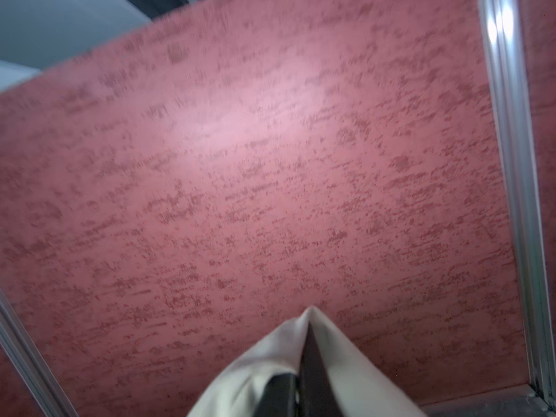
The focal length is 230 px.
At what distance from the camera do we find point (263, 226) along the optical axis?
20.02 inches

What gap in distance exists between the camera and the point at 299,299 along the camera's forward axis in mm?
542

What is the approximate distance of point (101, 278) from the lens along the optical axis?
59.2 centimetres

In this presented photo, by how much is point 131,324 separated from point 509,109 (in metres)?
0.922

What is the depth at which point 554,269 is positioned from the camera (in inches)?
16.36

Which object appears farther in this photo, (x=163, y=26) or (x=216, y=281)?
(x=216, y=281)

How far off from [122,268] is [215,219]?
0.859ft

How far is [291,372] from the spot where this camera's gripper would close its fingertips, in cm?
2.6

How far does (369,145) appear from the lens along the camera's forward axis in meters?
0.449

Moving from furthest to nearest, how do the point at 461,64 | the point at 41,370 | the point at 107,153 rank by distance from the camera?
the point at 41,370
the point at 107,153
the point at 461,64

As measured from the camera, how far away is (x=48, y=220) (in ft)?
1.869

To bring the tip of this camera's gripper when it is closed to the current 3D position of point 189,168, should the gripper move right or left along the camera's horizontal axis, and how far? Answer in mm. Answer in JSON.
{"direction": "left", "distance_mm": 185}

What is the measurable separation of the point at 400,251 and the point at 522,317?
31.8 cm

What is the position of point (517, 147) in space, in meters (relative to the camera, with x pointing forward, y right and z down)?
(0.403, 0.443, -0.106)

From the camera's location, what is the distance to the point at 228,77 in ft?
1.463

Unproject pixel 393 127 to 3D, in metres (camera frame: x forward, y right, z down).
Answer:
(0.437, 0.225, -0.148)

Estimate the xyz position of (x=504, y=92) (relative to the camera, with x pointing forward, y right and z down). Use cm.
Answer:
(39.0, 40.7, -19.4)

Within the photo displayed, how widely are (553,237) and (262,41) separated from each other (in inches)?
24.96

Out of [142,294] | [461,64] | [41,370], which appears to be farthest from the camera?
[41,370]

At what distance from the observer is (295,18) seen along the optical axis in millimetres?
412

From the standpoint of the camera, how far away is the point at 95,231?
0.561 meters

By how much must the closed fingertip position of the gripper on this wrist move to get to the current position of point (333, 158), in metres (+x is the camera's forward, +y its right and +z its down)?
(0.366, 0.106, -0.141)

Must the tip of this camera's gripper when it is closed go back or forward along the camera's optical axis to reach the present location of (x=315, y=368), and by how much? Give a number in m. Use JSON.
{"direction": "back", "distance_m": 0.026}

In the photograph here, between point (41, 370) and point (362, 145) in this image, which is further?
point (41, 370)

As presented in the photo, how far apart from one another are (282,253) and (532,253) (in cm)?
50.7

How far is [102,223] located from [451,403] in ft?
2.972
